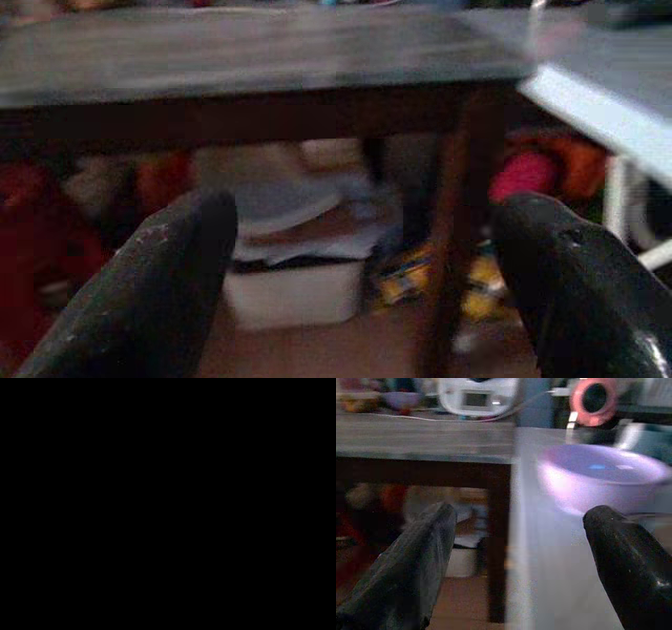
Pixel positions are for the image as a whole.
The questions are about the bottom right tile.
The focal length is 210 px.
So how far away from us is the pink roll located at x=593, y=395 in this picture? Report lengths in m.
0.63 m
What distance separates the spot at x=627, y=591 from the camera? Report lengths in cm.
7 cm
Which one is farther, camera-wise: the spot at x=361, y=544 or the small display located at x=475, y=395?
the spot at x=361, y=544
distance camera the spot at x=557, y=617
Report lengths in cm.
14 cm
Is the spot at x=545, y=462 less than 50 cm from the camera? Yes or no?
yes
